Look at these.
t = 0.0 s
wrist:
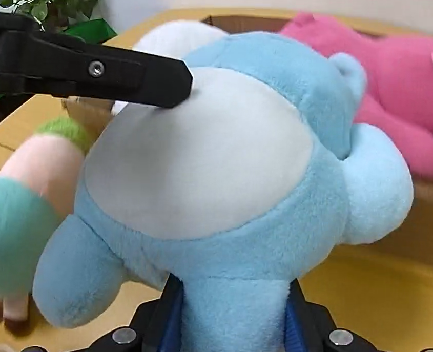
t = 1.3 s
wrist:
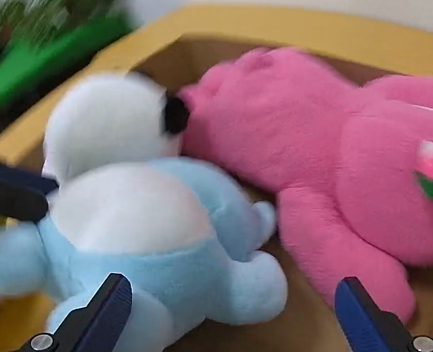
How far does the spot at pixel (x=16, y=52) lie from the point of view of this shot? It's roughly 128.5 cm from the lens.
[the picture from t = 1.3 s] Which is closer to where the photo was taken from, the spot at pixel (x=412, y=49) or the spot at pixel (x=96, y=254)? It looks like the spot at pixel (x=96, y=254) is nearer.
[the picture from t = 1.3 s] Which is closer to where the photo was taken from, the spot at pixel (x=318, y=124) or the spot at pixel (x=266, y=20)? Closer: the spot at pixel (x=318, y=124)
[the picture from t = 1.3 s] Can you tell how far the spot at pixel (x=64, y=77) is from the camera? 108.9 cm or so.
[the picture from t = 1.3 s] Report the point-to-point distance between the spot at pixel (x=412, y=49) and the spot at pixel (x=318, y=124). Approximately 46.9 cm.
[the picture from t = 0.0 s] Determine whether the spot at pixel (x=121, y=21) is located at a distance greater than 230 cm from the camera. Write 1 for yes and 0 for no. 0
